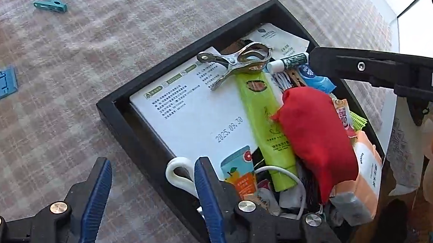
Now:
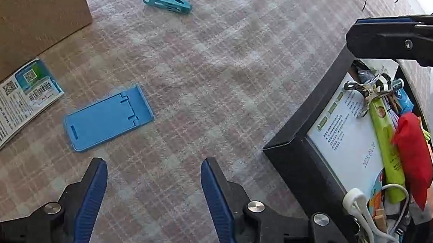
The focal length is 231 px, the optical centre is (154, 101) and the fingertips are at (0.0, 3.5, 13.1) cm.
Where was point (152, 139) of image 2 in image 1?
[14, 103]
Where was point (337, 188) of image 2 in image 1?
[162, 156]
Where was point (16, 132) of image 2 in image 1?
out of view
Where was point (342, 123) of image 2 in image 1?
[185, 93]
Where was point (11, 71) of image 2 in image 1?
out of view
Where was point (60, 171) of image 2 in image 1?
out of view
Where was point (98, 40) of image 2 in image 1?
out of view
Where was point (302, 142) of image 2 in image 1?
[114, 106]
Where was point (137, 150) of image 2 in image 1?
[4, 112]
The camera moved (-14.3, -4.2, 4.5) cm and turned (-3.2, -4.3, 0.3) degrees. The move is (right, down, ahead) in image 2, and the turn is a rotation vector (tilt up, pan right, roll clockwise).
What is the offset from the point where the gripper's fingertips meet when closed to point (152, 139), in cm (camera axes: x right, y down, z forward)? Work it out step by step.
Same point in image 1: (14, 103)
Lens distortion: too large to triangulate
Estimated depth ≈ 19.9 cm
Right of the camera = (x - centre x) · depth / focal length = (152 - 154) · 19.9 / 231 = -0.2 cm
Down from the camera = (y - centre y) · depth / focal length = (139 - 101) · 19.9 / 231 = 3.3 cm
From the fingertips = (right, down, depth) - fingertips = (-0.2, 3.3, 19.9) - (0.0, 3.5, 13.1) = (-0.2, -0.2, 6.8) cm
Between the fingers? no
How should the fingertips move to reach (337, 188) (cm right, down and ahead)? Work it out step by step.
Same point in image 1: (162, 156)
Lens distortion: too large to triangulate
Estimated depth ≈ 14.7 cm
Right of the camera ≈ 16.4 cm
Down from the camera ≈ 7.9 cm
From the fingertips = (right, down, depth) - fingertips = (16.4, 7.9, 14.7) - (0.0, 3.5, 13.1) = (16.4, 4.4, 1.6) cm
Between the fingers? no
